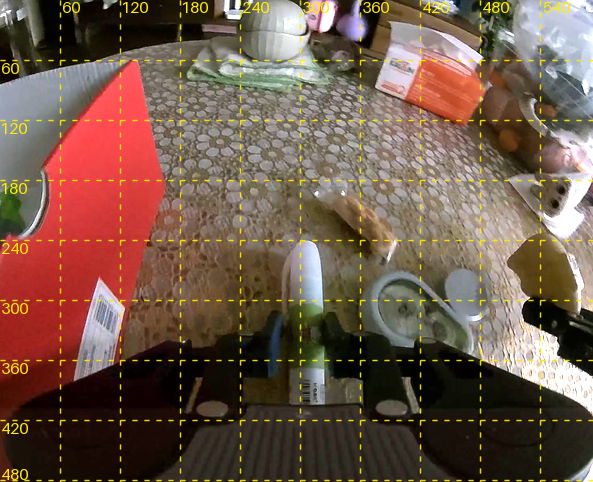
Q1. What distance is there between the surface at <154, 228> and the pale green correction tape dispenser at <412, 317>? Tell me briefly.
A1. ~17.9 centimeters

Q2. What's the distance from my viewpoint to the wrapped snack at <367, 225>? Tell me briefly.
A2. Roughly 20.5 centimeters.

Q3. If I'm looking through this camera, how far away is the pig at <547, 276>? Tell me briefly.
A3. Somewhere near 14.9 centimeters.

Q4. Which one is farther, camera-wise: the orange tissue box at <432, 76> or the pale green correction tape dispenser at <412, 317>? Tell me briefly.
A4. It's the orange tissue box.

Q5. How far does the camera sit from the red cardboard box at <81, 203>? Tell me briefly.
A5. 10.6 centimeters, roughly.

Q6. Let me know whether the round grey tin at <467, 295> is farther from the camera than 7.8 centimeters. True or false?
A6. true

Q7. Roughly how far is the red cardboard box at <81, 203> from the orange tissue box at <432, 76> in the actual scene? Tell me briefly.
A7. roughly 37.0 centimeters

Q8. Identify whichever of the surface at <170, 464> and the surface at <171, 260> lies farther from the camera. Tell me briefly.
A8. The surface at <171, 260> is farther.

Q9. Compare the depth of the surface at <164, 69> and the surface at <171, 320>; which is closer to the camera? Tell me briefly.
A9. Looks like the surface at <171, 320>.

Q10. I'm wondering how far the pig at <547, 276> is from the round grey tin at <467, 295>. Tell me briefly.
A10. 6.0 centimeters

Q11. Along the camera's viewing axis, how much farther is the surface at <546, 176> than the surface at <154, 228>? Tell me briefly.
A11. Just about 7.0 centimeters.

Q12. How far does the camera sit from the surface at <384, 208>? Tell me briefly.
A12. Roughly 23.8 centimeters.

